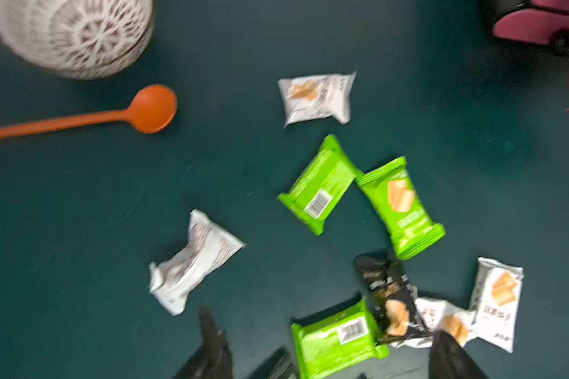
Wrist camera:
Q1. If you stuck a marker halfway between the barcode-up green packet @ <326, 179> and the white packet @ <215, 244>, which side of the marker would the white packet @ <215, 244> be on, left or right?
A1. left

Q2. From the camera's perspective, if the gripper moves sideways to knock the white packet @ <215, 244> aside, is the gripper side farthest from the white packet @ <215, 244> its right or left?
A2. right

